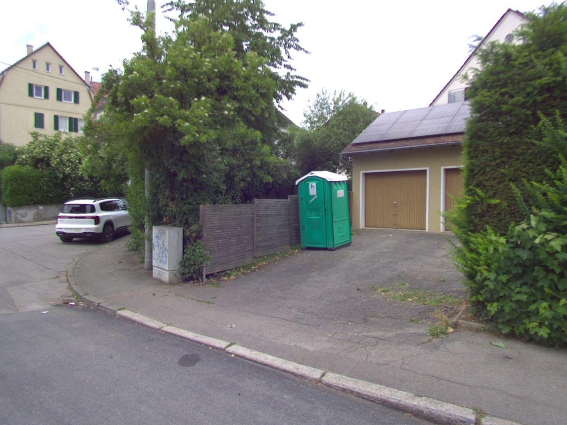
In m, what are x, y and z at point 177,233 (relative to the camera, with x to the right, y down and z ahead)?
(-2.16, 0.42, 7.69)

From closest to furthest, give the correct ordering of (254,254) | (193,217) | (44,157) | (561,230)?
(561,230) < (193,217) < (254,254) < (44,157)

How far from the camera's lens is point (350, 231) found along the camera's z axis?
11.4m

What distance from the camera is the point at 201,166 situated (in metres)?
7.57

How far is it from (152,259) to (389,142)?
373 inches

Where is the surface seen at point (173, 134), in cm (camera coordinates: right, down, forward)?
(-203, -139, 691)

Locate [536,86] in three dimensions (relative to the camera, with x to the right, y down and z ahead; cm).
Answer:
(266, -129, 414)

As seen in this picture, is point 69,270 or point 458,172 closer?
point 69,270

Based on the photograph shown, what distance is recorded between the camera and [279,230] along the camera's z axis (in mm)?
10442

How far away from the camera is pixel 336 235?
1070 centimetres

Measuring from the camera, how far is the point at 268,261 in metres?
9.48

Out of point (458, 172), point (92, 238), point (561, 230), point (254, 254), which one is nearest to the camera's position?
point (561, 230)

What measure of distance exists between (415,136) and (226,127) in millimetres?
8756

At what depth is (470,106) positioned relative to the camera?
4987 mm

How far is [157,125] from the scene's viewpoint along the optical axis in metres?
6.62

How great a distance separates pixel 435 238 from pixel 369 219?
3556mm

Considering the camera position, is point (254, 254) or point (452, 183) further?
point (452, 183)

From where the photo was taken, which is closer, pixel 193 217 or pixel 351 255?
pixel 193 217

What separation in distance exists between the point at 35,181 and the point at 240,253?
2212cm

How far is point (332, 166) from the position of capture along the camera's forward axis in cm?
2192

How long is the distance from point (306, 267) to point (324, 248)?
248 cm

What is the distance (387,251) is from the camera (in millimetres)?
10158

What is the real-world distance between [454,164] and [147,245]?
33.2ft
